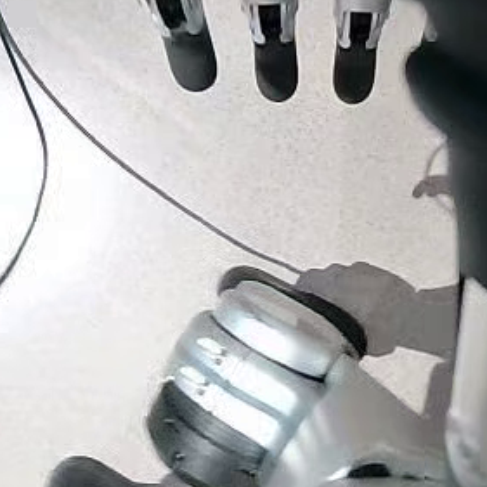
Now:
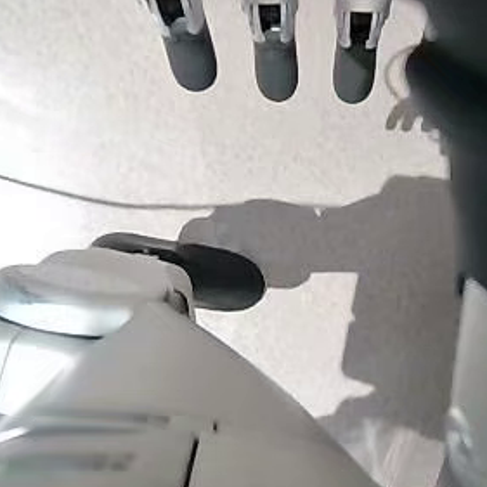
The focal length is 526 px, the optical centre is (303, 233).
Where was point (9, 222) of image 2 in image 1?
[159, 229]
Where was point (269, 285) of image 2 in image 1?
[368, 350]
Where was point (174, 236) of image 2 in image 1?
[292, 278]
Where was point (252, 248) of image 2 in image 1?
[361, 310]
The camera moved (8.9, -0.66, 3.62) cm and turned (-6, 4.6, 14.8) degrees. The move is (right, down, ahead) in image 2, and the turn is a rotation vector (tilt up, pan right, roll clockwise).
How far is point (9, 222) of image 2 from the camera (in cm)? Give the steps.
Match in image 1: (159, 229)
Lens distortion: too large to triangulate
Depth ≈ 56.1 cm
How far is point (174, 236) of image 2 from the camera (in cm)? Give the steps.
Match in image 1: (292, 278)
Lens distortion: small
Corrected for the turn = (292, 278) rotated by (6, -4.6, -14.8) degrees = (255, 230)
Shift in x = 255 - 174 = 81 px
Pixels from centre = 255 - 303 = -48 px
Depth = (focal length × move right - pixels from centre × move ahead) / shift = (526 × 8.9 - (-48) × 3.62) / 81 = (4681.4 - (-173.76)) / 81 = 4855.16 / 81 = 59.9 cm
